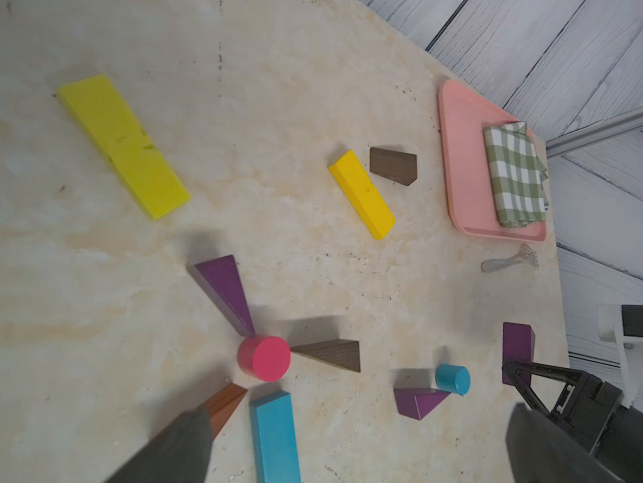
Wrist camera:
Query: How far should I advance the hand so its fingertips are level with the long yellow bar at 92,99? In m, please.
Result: Around 0.160 meters forward.
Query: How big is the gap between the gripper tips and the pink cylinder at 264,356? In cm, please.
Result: Close to 15.9 centimeters.
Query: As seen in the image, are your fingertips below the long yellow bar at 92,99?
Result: Yes.
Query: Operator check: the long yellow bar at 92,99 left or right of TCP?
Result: Left, I think.
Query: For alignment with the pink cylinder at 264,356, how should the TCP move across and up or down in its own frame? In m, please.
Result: The gripper should go 0.062 meters left and 0.094 meters down.
